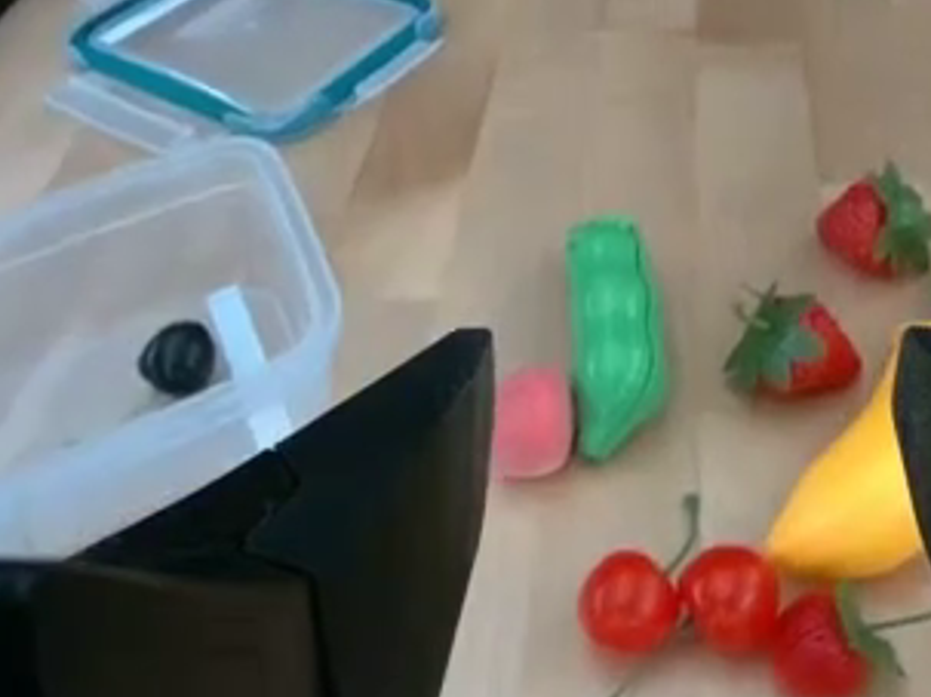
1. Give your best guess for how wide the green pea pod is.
27 mm.
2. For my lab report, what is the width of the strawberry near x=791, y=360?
36 mm.
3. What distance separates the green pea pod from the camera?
320 mm.
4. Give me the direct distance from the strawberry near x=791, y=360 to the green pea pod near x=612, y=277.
62 mm.
